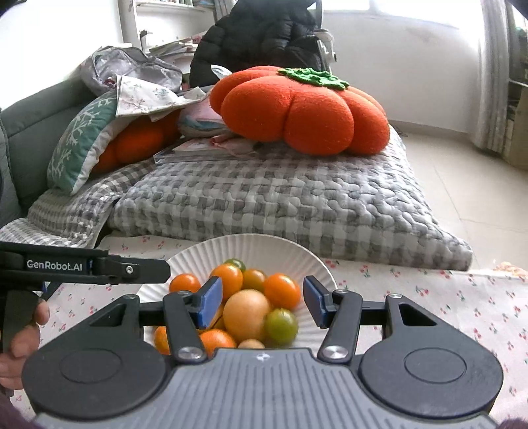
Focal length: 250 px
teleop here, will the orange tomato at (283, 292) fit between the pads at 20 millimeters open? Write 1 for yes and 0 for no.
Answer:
0
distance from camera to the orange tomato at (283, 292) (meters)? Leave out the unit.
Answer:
0.216
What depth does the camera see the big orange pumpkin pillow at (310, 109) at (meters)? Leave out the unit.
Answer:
0.339
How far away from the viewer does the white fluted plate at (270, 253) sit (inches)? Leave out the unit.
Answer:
10.9
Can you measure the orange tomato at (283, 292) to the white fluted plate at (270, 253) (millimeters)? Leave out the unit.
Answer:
68
